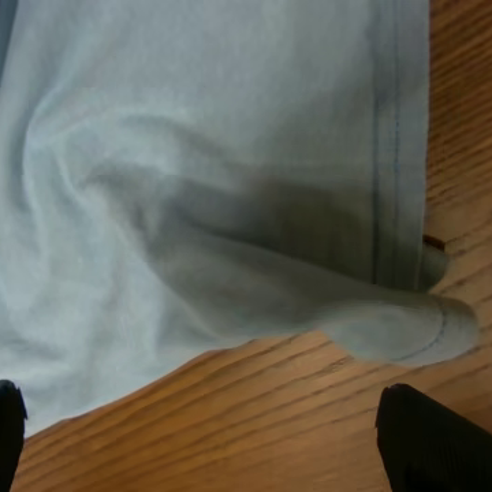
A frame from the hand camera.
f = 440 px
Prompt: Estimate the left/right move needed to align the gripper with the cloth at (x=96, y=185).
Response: Left by 4.2 cm.

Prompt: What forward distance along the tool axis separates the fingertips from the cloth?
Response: About 9.8 cm.

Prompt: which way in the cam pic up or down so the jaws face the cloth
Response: Up.

